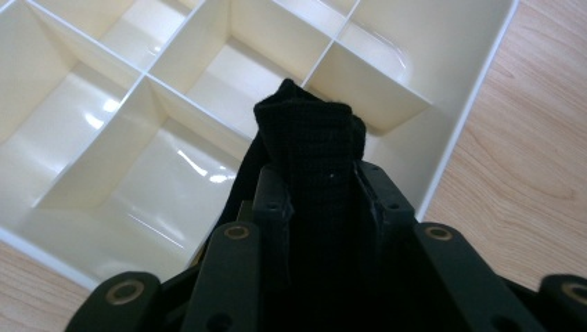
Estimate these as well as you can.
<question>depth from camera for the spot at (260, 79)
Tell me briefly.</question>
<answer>Looks like 18.2 cm.</answer>
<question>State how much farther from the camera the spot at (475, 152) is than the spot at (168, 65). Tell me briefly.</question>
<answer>About 6.1 cm.</answer>
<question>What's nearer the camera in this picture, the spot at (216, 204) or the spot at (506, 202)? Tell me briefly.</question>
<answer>Closer: the spot at (216, 204)</answer>
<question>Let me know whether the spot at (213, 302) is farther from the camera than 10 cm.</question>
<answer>no</answer>
